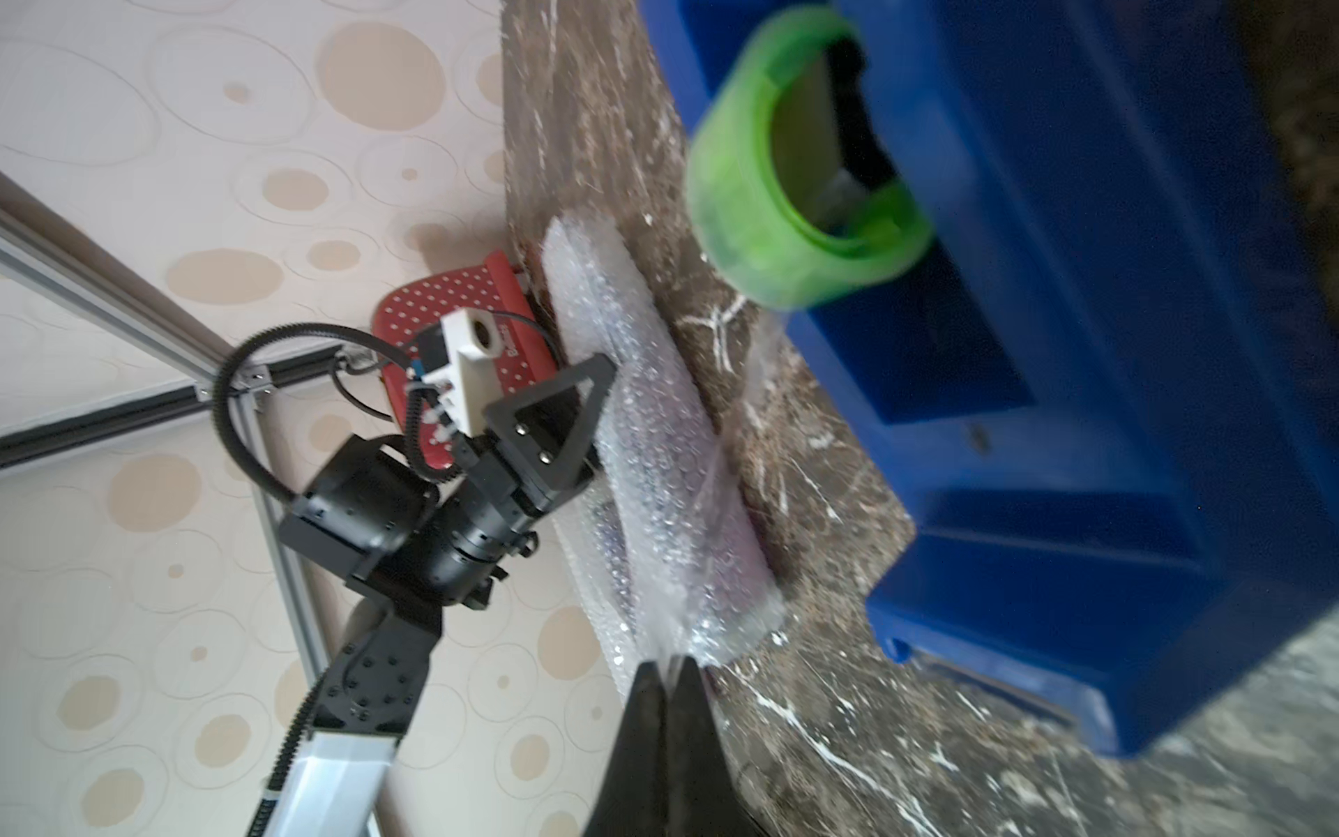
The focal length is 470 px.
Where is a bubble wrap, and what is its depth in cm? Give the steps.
Pixel: (671, 507)
Endpoints: (545, 240), (705, 664)
Apparent size = sqrt((705 - 545)^2 + (664 - 240)^2) = 453 px
Physical size ≈ 24.9 cm
Distance = focal length * physical size / apparent size = 470 * 24.9 / 453 = 25.8 cm
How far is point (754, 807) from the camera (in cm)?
46.7
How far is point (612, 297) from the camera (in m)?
0.274
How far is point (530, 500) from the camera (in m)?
0.278
